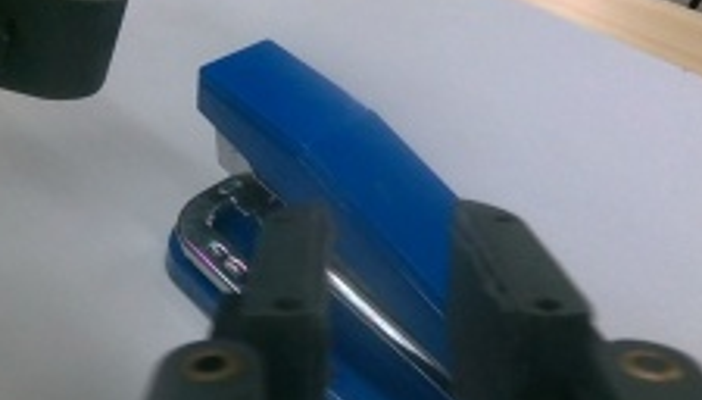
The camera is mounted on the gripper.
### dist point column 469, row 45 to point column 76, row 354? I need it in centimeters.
Approximately 20.0 centimeters.

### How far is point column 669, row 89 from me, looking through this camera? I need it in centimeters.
26.9 centimeters.

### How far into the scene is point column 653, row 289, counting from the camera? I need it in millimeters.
Around 195 millimeters.

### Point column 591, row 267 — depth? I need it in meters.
I'd estimate 0.200 meters.

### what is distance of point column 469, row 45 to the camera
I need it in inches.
Maybe 11.4 inches.

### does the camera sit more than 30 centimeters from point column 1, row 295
Nope

